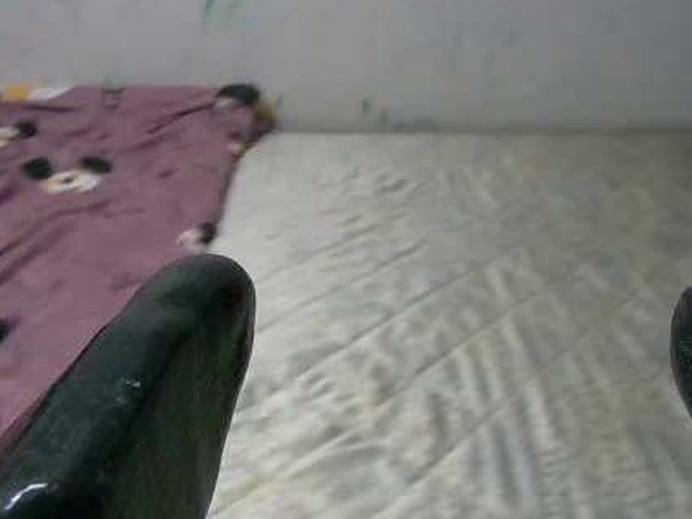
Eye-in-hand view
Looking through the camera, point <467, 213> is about 42 inches away.
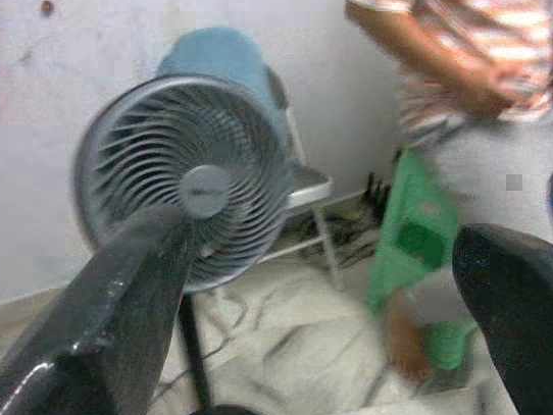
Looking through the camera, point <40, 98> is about 43 inches away.
